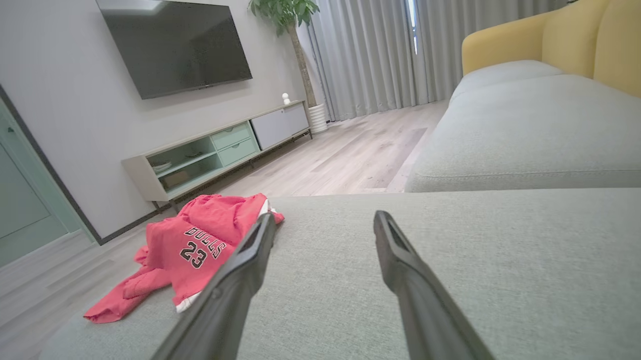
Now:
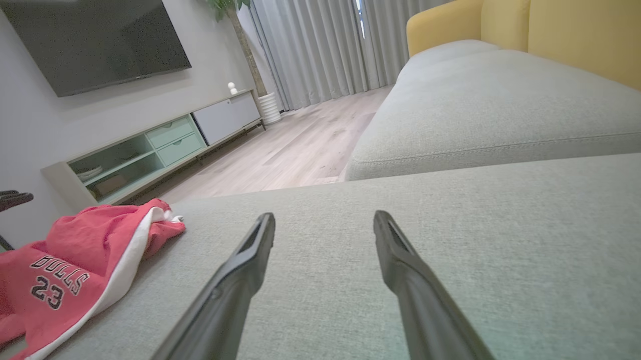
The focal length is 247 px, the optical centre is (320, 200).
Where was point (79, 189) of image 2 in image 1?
[153, 180]
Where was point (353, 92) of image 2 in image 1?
[401, 106]
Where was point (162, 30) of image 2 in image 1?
[231, 44]
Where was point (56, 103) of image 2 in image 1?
[139, 105]
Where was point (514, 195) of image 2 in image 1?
[576, 213]
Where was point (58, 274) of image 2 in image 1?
[204, 241]
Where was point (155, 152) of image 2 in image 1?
[217, 153]
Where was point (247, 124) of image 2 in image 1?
[296, 132]
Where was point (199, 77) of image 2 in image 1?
[257, 87]
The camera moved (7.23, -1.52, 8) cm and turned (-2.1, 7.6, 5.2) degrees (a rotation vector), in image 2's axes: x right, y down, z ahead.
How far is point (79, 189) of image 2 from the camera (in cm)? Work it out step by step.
Match in image 1: (153, 180)
Lens distortion: too large to triangulate
Depth ≈ 147.3 cm
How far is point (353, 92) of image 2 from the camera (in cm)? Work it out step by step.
Match in image 1: (401, 106)
Lens distortion: small
With the camera's turn undone = (401, 106) rotated by (2.1, -7.6, -5.2) degrees = (358, 93)
Shift in x = 358 − 353 = 5 px, too small to triangulate
Depth ≈ 340.3 cm
